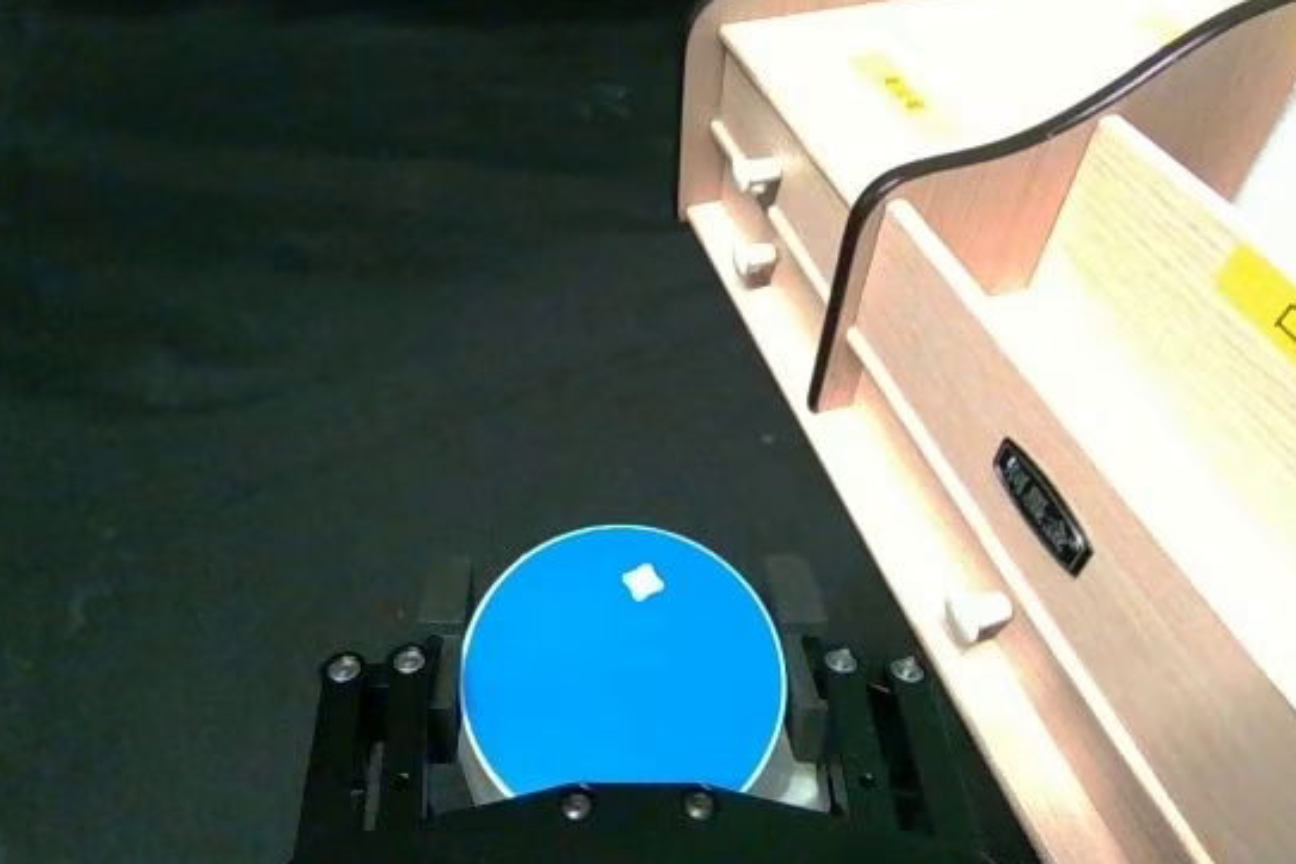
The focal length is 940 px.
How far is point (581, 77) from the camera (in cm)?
45.6
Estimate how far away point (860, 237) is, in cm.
24.3
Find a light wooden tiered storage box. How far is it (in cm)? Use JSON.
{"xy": [939, 380], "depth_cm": 22.6}
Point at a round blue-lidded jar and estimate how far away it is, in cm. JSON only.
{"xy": [621, 667], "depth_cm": 13.7}
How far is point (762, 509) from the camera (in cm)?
27.7
